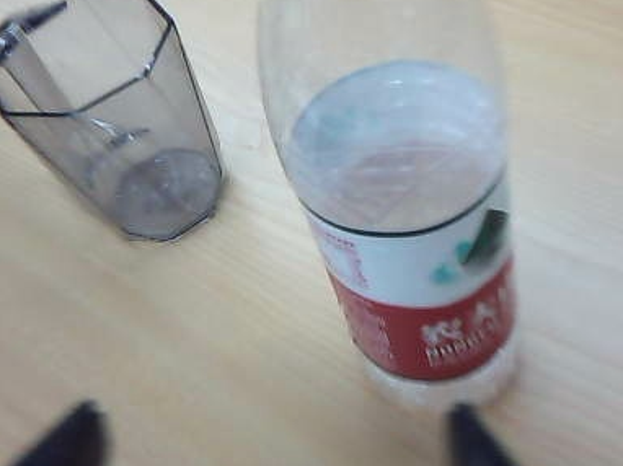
1. What's the minimum gripper opening that fits around the mug?
About 73 mm.
2. What's the as-the-crow-flies distance from the bottle located at x=385, y=131 to the mug located at x=110, y=113?
Best guess: 158 mm.
3. Compute the real length of the mug.
It comes to about 118 mm.
4. How far into the scene is the mug, counting from the camera?
The mug sits about 291 mm away.
5. the depth at the bottle?
The bottle sits about 170 mm away.
